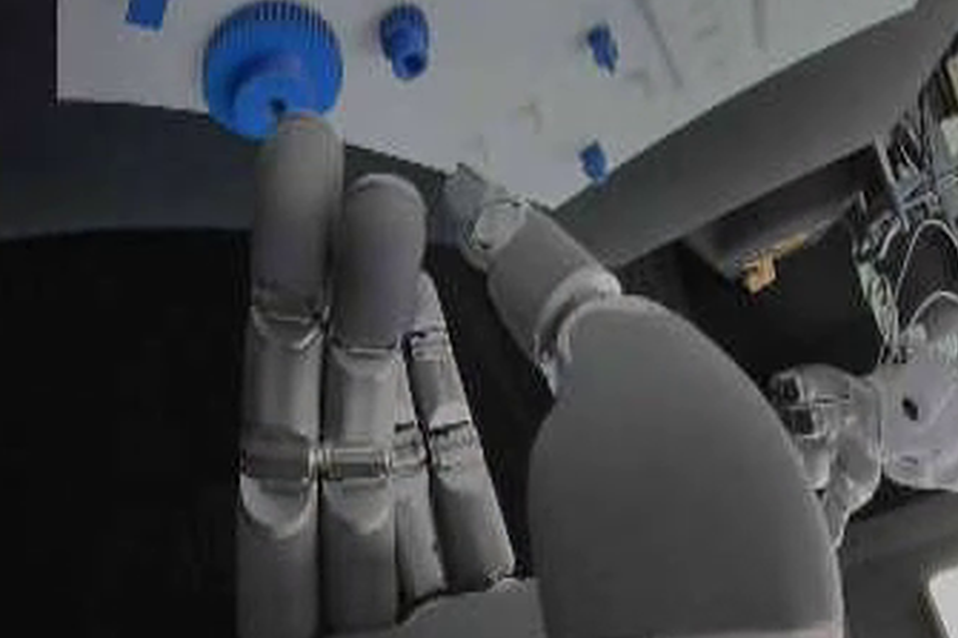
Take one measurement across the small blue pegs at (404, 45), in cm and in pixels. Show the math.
True span ≈ 2.7 cm
Opposite edges: (404, 4), (404, 78)
Span in pixels = 78 - 4 = 74 px
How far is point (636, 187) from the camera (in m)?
0.41
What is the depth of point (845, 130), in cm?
38.6
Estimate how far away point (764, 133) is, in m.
0.36
